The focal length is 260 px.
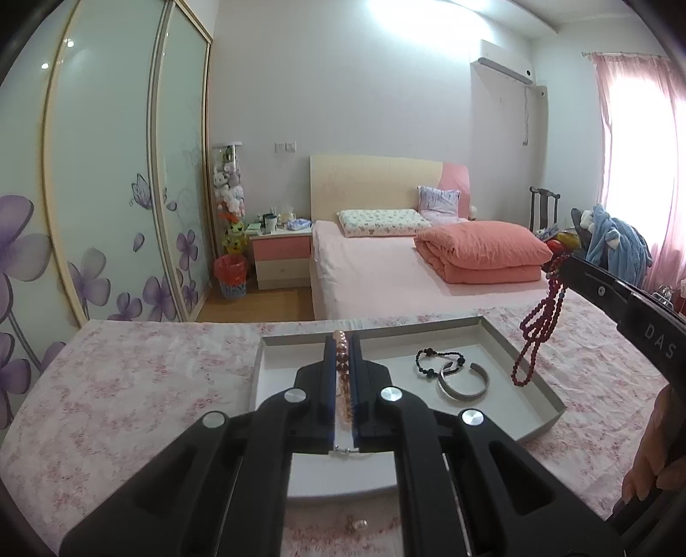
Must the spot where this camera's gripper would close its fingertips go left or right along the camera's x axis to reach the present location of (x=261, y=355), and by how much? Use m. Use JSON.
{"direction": "left", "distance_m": 0.099}

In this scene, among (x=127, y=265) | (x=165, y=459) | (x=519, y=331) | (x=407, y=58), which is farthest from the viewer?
(x=407, y=58)

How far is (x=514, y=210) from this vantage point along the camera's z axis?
2471 millimetres

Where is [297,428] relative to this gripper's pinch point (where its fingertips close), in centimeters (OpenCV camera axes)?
(-1.3, 0.9, -6.3)

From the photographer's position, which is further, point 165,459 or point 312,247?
point 312,247

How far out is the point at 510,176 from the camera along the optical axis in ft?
7.54

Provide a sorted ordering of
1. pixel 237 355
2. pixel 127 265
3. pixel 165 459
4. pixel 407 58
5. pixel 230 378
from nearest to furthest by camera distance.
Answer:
pixel 165 459 < pixel 230 378 < pixel 237 355 < pixel 127 265 < pixel 407 58

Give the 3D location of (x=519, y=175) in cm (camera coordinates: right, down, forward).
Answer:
(198.9, -117.0, 230.3)

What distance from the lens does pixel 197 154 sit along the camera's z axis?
5.470 ft

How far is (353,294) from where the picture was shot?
1.13 metres

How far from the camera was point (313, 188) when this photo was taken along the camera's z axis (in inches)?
80.81

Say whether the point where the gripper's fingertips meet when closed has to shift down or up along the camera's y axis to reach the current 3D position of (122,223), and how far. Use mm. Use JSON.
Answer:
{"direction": "up", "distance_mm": 293}

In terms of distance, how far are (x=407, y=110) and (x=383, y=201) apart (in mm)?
886

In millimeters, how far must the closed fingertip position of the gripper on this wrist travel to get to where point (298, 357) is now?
212

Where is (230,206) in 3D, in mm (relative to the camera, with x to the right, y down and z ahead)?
(-870, -565, 1862)

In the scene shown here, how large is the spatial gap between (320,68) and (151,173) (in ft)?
5.21

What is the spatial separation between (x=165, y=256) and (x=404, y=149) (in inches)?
80.06

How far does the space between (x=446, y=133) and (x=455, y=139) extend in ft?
0.37

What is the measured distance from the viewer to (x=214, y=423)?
0.198 feet

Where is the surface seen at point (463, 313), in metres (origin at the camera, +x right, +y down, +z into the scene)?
(0.219, 0.062, 0.437)

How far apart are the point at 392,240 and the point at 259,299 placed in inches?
42.03

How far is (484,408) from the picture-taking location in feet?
0.81

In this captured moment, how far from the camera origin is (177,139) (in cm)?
129.7

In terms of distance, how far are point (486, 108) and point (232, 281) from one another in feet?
9.48

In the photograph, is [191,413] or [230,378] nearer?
[191,413]

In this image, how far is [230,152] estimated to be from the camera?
173.2 centimetres

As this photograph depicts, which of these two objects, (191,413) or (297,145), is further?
(297,145)
